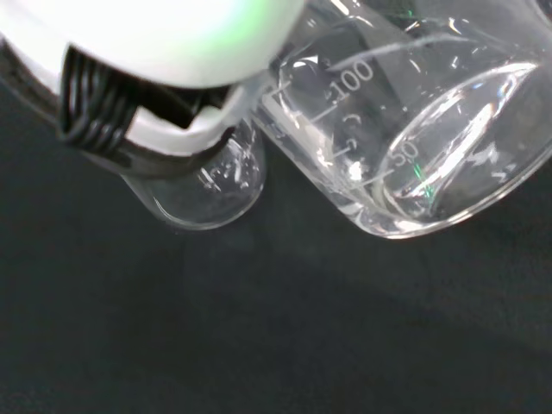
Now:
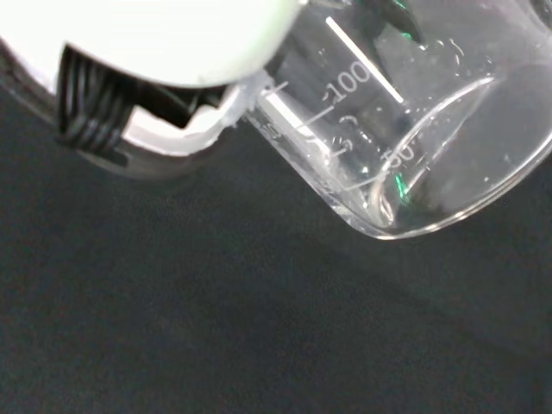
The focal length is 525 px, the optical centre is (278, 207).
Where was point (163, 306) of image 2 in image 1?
[253, 393]
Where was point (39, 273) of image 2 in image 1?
[134, 374]
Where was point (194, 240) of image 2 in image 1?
[275, 319]
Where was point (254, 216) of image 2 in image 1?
[333, 286]
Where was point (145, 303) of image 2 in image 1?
[235, 391]
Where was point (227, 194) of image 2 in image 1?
[301, 268]
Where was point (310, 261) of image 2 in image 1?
[401, 325]
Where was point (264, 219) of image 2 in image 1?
[343, 287]
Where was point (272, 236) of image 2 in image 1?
[354, 304]
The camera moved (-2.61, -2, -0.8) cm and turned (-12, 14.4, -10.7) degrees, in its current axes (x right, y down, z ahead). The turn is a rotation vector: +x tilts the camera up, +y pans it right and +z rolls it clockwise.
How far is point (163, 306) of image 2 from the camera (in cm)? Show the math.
In image 1: (253, 393)
Lens distortion: small
With the camera's turn undone = (253, 393) rotated by (12, -14.4, 10.7) degrees = (97, 262)
Shift in x = 97 - 163 = -66 px
Pixels from centre = 97 - 278 = -181 px
Depth = (focal length × move right - pixels from centre × move ahead) / shift = (525 × (-2.61) - (-181) × (-0.8)) / (-66) = (-1370.25 - 144.8) / (-66) = -1515.05 / (-66) = 23.0 cm
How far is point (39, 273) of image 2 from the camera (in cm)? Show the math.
In image 1: (134, 374)
Lens distortion: small
With the camera's turn undone = (134, 374) rotated by (12, -14.4, 10.7) degrees = (-34, 227)
Shift in x = -34 - 39 = -73 px
Pixels from centre = -34 - 278 = -312 px
Depth = (focal length × move right - pixels from centre × move ahead) / shift = (525 × (-2.61) - (-312) × (-0.8)) / (-73) = (-1370.25 - 249.6) / (-73) = -1619.85 / (-73) = 22.2 cm
